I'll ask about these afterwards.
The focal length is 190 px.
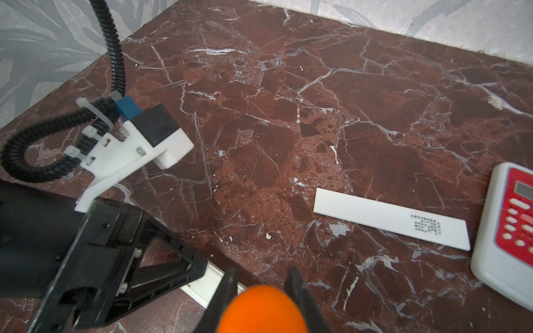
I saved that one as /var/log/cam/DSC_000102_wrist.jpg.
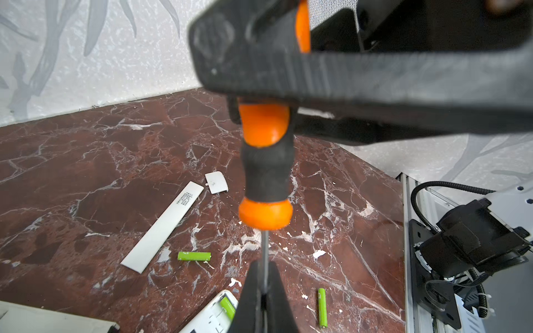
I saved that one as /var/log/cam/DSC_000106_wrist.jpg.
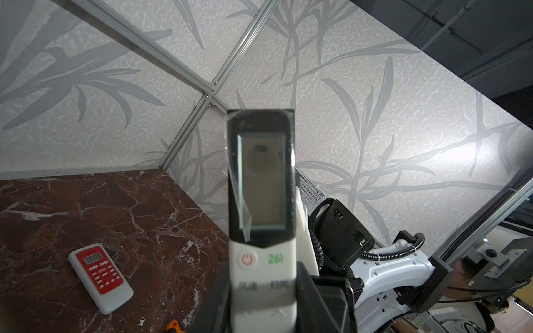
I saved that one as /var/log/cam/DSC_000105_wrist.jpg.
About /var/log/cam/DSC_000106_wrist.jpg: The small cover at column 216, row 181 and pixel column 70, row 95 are 37.9 centimeters apart.
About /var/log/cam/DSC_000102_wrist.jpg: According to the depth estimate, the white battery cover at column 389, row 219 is 20.2 centimeters from the camera.
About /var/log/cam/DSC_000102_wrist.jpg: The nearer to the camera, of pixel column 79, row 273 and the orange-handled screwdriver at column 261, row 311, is the orange-handled screwdriver at column 261, row 311.
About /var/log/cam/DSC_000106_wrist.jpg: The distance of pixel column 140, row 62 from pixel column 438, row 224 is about 74.6 centimeters.
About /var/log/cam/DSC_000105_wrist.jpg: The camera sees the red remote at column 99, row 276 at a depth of 35.6 centimeters.
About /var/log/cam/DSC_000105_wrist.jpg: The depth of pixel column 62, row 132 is 46.0 centimeters.
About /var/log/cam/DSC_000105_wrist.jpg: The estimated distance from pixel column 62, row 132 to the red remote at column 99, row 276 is 34.7 centimeters.
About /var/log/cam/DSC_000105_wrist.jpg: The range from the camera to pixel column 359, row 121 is 69.3 centimeters.
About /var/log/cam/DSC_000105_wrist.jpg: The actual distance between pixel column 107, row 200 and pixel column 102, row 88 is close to 27.3 centimeters.
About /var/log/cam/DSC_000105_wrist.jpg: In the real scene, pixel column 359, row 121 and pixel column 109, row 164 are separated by 88.6 centimeters, point to point.
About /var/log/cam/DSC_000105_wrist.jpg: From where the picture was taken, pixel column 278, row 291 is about 7.3 centimeters away.
